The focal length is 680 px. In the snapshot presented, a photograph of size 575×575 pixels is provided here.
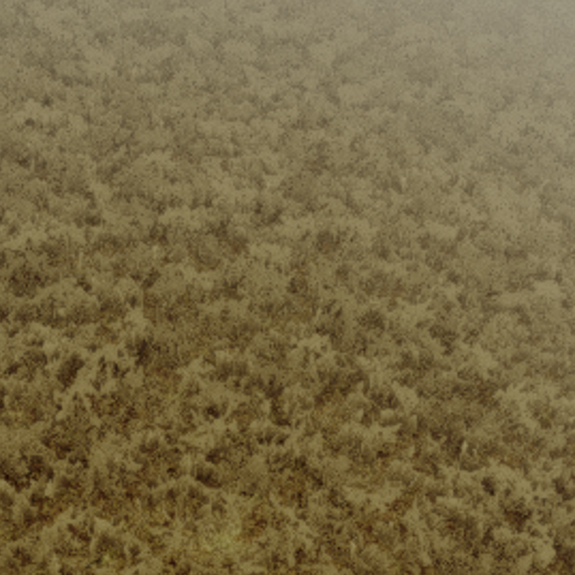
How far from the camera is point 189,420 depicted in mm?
7829

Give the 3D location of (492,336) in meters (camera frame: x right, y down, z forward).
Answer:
(2.62, 0.60, 8.95)

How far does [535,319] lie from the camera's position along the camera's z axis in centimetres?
977

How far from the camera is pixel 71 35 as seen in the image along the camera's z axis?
1285cm

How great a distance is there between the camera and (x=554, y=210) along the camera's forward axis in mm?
12112

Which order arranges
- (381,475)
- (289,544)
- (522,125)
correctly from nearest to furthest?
(289,544) → (381,475) → (522,125)

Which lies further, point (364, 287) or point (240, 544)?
point (364, 287)

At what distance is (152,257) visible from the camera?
901 cm

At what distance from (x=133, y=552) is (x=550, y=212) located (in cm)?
923

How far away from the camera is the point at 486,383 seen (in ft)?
28.8

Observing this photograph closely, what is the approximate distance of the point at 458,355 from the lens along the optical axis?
9026mm

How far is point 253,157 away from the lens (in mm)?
11347

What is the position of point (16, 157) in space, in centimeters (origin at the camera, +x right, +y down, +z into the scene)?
(-420, -203, 1030)

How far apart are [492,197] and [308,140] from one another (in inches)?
134

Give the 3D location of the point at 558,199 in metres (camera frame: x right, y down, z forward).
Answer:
(4.95, -1.64, 12.59)

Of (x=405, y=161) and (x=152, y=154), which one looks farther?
(x=405, y=161)

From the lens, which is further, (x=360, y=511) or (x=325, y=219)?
(x=325, y=219)

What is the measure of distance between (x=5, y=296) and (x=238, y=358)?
291 cm

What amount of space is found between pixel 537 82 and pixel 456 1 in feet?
14.7

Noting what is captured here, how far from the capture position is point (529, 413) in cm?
844

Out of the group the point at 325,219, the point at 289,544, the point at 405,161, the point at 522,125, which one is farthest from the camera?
the point at 522,125

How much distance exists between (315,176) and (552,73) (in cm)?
832

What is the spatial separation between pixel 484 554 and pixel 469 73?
11847 millimetres
